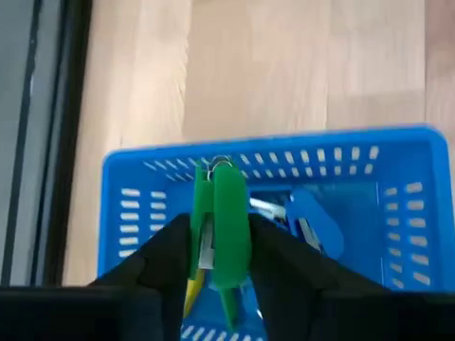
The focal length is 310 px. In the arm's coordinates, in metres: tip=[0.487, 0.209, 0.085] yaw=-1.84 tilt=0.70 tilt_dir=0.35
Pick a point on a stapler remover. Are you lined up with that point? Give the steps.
Stapler remover: pixel (223, 223)
Where the gripper would land if lowered vertically: (216, 227)
Offset right in the picture: about 0.008 m
Offset up in the picture: about 0.001 m
Picture right, in the arm's axes = (cos(yaw), sin(yaw)) = (cos(-1.84), sin(-1.84)) = (-0.266, -0.964)
Picture up, in the arm's axes = (-sin(yaw), cos(yaw)) = (0.964, -0.266)
Move = offset right * picture right + offset up * picture up = 0.008 * (-0.266, -0.964) + 0.001 * (0.964, -0.266) = (-0.001, -0.008) m
Target = tip + move = (0.487, 0.209) + (-0.001, -0.008) = (0.486, 0.201) m
Distance to move = sqrt((-0.001)^2 + (-0.008)^2) = 0.008 m
Lined up (within 0.02 m)? 0.008 < 0.02, so yes
